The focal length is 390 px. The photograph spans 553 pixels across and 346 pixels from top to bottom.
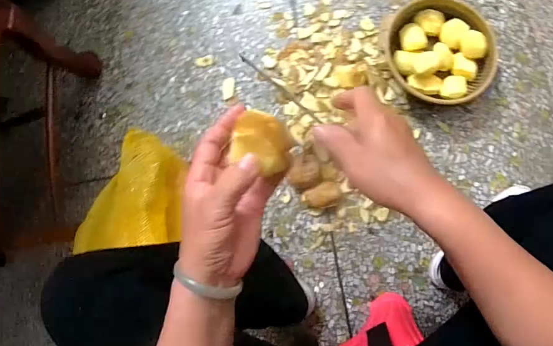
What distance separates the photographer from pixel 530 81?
2.074 feet

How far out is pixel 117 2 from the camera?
83.4 cm

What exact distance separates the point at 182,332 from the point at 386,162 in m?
0.218

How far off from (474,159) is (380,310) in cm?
32.8

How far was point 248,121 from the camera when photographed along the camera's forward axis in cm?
28.8

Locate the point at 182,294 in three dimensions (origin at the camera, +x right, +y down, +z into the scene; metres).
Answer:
(-0.080, 0.101, 0.303)

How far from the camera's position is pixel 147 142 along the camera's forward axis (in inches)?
27.52

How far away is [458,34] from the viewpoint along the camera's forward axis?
62.4 centimetres

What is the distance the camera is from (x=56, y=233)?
0.654 m

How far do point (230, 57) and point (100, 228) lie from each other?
1.393ft

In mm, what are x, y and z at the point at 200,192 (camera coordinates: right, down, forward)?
(-62, 16, 305)

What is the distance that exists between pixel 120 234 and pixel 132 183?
0.095 metres

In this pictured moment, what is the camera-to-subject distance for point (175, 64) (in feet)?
2.561

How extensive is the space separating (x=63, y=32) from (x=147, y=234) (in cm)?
63.6

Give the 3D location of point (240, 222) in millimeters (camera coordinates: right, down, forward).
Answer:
(-30, 41, 316)

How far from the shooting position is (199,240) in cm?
29.2

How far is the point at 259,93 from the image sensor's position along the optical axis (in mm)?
737
